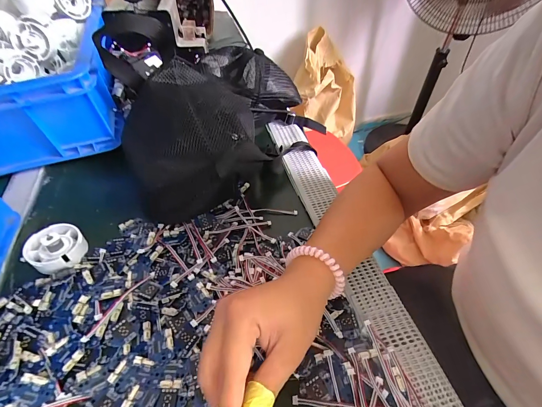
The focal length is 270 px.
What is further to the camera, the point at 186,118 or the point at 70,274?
the point at 186,118

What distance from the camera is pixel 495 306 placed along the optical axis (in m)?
0.22

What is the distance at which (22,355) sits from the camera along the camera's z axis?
24.3 cm

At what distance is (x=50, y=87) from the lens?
1.086 feet

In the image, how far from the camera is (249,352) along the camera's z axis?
0.582 feet

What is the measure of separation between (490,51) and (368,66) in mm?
1776

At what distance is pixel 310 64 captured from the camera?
3.892 ft

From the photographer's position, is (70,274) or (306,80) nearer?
(70,274)

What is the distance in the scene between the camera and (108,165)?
40.3 centimetres

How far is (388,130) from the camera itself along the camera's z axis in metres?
1.69

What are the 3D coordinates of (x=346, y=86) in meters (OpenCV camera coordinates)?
(0.355, -0.552, 1.293)

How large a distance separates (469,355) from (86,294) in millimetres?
404

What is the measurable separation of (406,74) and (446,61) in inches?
19.39

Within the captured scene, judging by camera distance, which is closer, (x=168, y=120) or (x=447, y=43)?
(x=168, y=120)

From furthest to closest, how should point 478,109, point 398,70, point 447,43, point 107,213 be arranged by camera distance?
point 398,70, point 447,43, point 107,213, point 478,109

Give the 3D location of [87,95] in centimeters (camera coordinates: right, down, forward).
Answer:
(-23.7, -14.0, 35.4)

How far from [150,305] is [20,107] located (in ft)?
0.98

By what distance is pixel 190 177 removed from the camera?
34.7 cm

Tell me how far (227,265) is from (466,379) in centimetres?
27.3

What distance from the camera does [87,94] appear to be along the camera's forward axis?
1.160ft

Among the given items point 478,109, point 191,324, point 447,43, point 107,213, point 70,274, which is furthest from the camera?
point 447,43

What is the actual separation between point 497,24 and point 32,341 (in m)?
1.27

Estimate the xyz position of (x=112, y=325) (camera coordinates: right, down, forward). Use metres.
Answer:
(-0.152, 0.117, 0.263)
